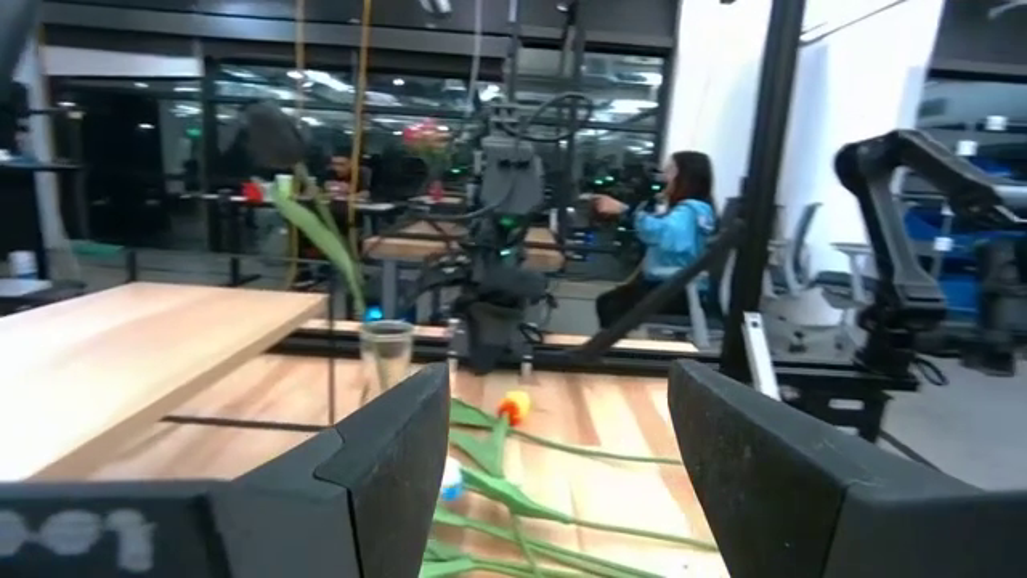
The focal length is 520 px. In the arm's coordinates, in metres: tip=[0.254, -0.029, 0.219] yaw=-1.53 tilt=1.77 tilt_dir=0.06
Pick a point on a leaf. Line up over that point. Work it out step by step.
Leaf: at (487, 484)
Spot straight below the gripper: below the image
Gap right in the image ≈ -0.020 m
Gap up in the image ≈ 0.286 m
Image right, in the arm's axes = (cos(yaw), sin(yaw)) = (cos(-1.53), sin(-1.53)) = (0.041, -0.999)
Image up, in the arm's axes = (-sin(yaw), cos(yaw)) = (0.999, 0.041)
Move = gap right · image right + gap up · image up = -0.020 · (0.041, -0.999) + 0.286 · (0.999, 0.041) = (0.285, 0.032) m
Goal = tip + move = (0.254, -0.029) + (0.285, 0.032) = (0.539, 0.003) m
Distance to move = √(0.285² + 0.032²) = 0.287 m
Lined up to begin with (within 0.02 m)? 0.287 ≥ 0.02, so no
